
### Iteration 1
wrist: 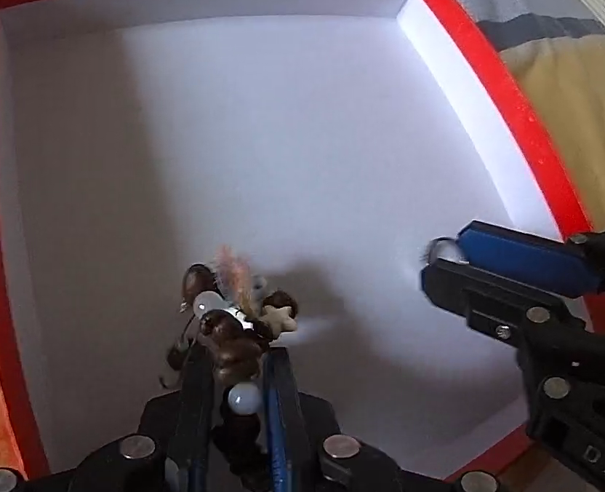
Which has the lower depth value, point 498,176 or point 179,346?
point 179,346
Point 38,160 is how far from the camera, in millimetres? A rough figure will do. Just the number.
130
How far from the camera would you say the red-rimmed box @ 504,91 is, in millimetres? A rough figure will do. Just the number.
181
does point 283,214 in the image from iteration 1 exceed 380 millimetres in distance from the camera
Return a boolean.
false

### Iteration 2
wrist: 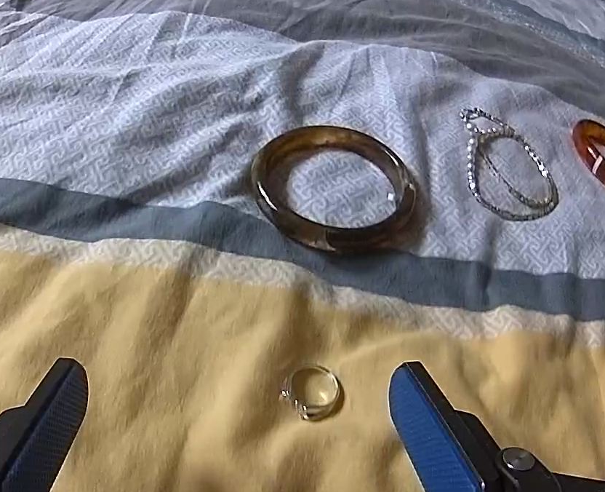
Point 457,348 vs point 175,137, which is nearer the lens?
point 457,348
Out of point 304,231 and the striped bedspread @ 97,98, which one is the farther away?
striped bedspread @ 97,98

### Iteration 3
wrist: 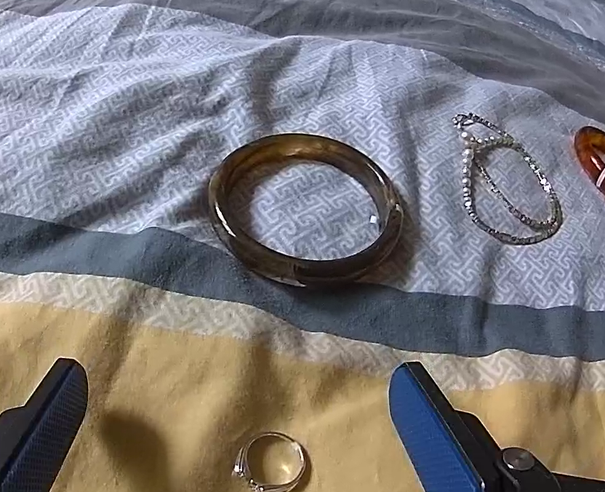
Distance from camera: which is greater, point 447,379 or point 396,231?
point 396,231
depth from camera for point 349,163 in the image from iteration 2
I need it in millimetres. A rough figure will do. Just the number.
219

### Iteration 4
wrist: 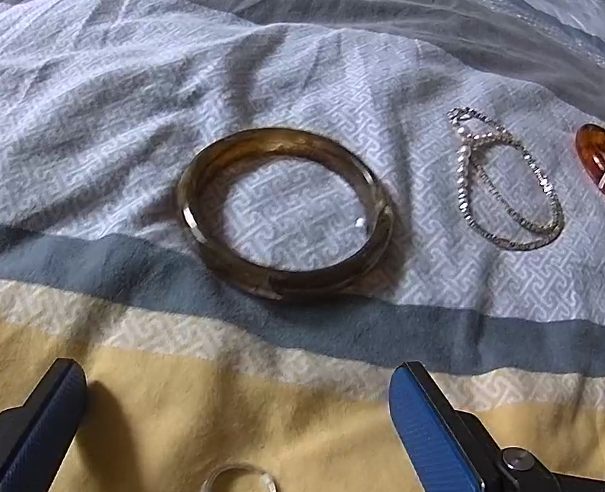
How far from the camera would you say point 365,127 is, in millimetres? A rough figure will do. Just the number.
195

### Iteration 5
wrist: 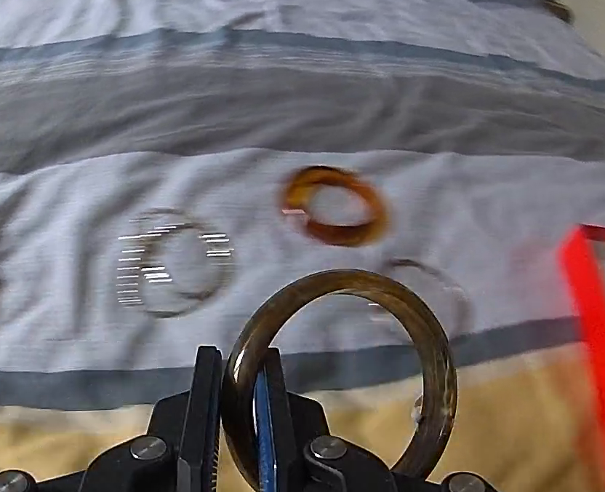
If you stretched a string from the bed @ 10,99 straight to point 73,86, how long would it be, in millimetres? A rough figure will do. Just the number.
70
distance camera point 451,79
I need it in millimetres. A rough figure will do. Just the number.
523
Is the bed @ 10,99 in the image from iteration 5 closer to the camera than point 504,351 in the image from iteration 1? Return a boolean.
false
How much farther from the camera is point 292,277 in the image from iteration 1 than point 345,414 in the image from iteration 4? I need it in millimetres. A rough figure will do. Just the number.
26

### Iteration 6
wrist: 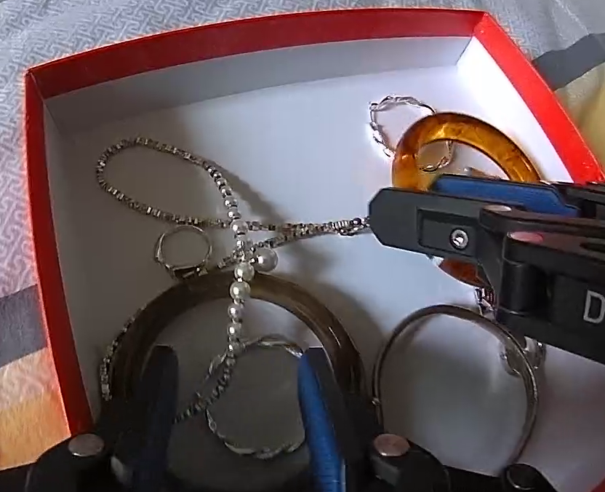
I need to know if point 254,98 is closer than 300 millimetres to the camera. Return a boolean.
true
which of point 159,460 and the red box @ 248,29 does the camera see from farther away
red box @ 248,29
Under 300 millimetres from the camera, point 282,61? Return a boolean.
true
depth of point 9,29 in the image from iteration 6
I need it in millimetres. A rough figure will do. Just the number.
178
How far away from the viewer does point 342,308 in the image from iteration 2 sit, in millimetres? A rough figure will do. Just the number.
171
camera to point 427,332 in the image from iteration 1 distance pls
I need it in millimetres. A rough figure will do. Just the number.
159
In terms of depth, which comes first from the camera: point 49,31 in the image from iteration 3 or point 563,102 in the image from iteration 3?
point 49,31 in the image from iteration 3
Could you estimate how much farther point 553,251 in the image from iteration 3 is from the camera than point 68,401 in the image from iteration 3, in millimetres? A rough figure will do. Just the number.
101
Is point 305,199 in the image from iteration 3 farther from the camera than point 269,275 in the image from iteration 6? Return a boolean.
true
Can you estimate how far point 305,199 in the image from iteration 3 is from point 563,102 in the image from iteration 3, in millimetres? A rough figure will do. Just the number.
253
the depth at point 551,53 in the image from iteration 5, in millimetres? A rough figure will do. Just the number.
716
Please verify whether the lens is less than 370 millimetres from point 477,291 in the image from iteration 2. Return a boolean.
true
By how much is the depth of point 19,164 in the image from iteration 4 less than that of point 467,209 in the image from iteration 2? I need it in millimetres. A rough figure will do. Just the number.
75
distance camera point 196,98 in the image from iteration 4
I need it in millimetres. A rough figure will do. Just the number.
180
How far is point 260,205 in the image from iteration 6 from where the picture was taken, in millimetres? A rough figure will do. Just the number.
159
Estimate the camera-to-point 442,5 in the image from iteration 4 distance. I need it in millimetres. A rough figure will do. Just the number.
325
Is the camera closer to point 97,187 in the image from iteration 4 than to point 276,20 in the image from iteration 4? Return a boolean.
true
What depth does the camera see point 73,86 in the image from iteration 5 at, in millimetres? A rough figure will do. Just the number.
398
